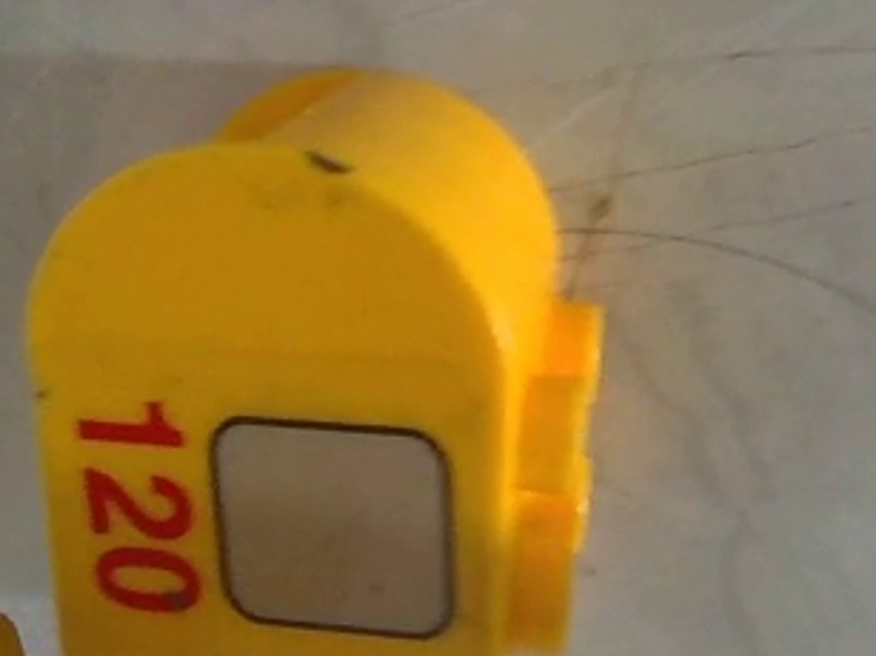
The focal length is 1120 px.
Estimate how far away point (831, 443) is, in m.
0.112
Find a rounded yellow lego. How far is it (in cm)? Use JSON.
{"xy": [318, 372], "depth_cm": 8.2}
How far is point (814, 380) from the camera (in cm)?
11.0
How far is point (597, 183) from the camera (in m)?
0.107
